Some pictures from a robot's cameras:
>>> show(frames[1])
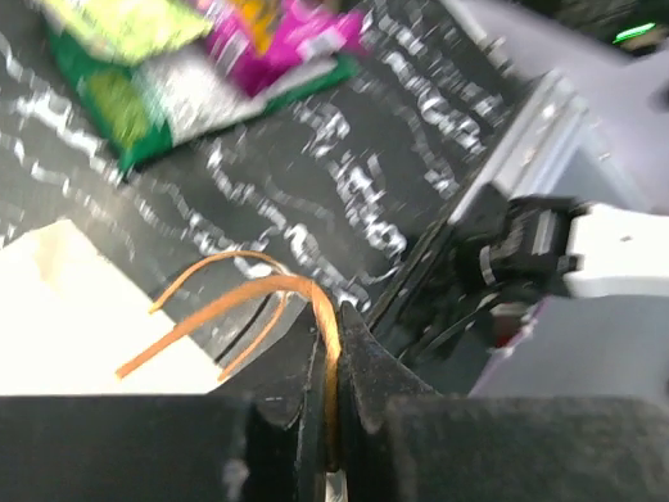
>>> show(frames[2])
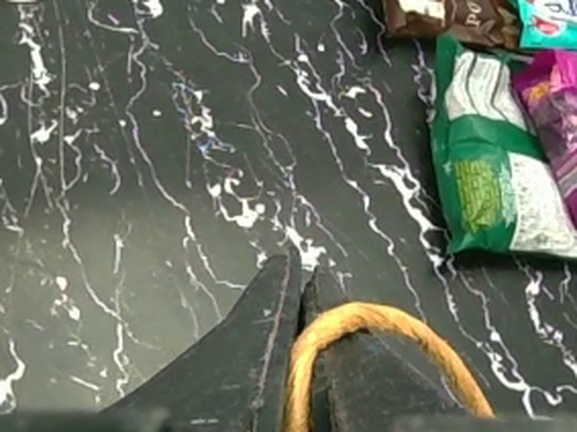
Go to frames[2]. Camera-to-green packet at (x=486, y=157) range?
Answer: 0.587m
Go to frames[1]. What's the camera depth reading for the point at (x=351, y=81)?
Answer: 0.494m
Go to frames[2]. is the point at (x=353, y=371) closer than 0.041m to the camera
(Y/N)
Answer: N
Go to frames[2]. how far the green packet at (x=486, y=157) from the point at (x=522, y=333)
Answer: 0.131m
